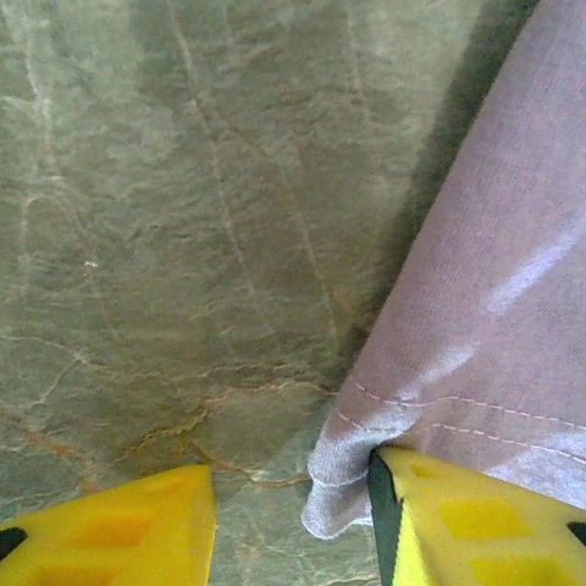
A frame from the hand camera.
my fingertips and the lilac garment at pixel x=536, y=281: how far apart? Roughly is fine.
about 6 centimetres
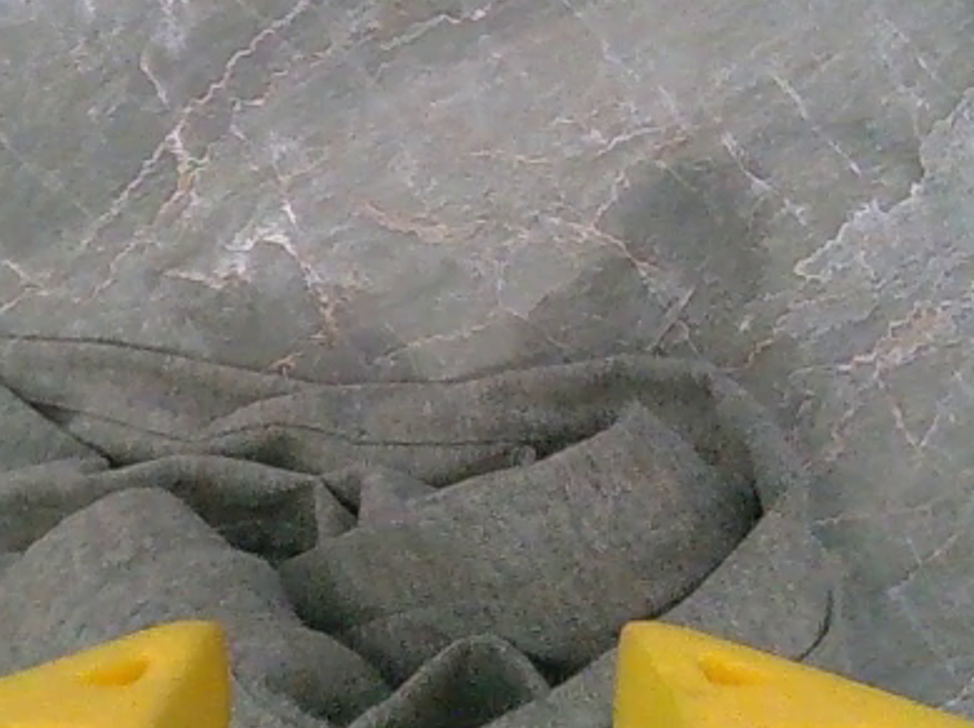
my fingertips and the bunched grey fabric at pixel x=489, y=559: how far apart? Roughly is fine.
about 10 centimetres
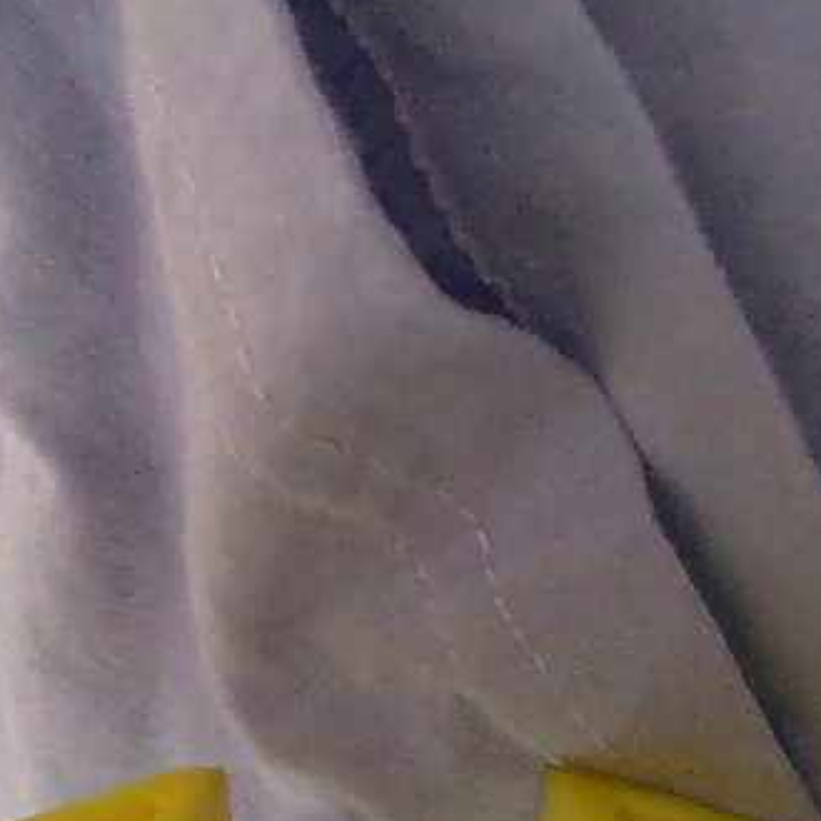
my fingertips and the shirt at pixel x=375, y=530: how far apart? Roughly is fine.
about 3 centimetres
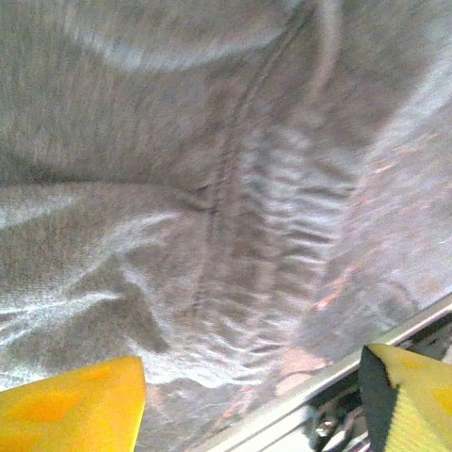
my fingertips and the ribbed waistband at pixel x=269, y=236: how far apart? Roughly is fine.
about 10 centimetres
